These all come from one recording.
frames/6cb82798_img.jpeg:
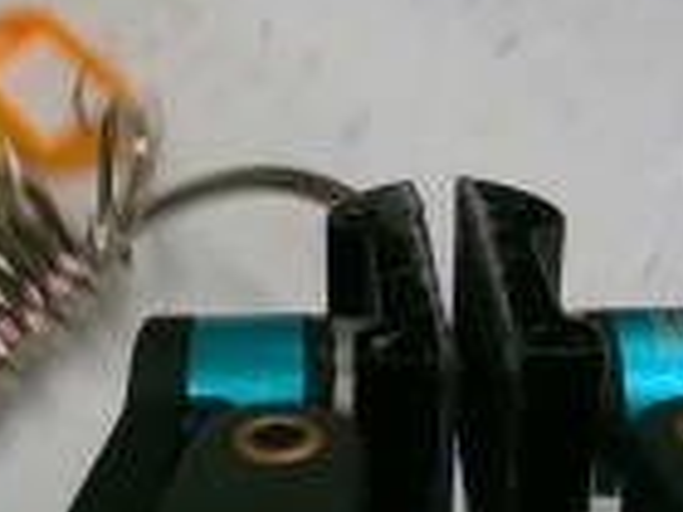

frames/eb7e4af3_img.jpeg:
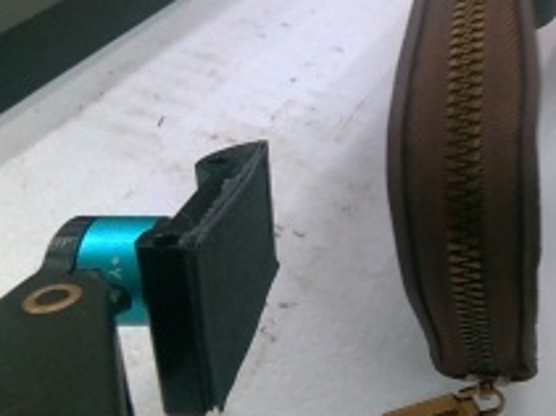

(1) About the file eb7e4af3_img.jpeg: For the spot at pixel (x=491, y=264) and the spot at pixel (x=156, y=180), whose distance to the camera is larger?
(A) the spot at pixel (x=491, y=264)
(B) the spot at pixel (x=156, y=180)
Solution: (B) the spot at pixel (x=156, y=180)
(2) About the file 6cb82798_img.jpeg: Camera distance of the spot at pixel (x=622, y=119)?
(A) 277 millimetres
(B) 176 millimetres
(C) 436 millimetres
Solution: (B) 176 millimetres
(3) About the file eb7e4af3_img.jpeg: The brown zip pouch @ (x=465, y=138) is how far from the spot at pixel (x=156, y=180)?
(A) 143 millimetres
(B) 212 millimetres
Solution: (A) 143 millimetres
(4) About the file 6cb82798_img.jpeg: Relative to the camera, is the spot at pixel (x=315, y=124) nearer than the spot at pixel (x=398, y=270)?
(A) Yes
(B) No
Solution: (B) No
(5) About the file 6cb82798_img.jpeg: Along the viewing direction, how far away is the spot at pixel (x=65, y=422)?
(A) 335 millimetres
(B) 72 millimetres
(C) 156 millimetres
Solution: (C) 156 millimetres
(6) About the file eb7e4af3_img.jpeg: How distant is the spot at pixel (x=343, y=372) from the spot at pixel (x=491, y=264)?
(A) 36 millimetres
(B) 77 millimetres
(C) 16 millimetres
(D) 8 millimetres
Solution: (B) 77 millimetres
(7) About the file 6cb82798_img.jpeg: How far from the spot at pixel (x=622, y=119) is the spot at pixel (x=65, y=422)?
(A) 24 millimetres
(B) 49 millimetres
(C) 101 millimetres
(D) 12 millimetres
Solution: (C) 101 millimetres
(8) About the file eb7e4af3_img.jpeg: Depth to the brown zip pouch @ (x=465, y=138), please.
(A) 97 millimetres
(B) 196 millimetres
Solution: (A) 97 millimetres
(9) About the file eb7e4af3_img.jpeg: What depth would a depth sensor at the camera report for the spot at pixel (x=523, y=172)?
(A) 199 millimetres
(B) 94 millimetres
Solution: (B) 94 millimetres
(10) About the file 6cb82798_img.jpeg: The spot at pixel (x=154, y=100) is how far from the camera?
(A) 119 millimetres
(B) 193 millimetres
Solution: (B) 193 millimetres
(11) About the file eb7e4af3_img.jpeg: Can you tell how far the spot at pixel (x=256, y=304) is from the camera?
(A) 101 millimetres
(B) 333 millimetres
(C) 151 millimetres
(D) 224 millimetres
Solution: (A) 101 millimetres
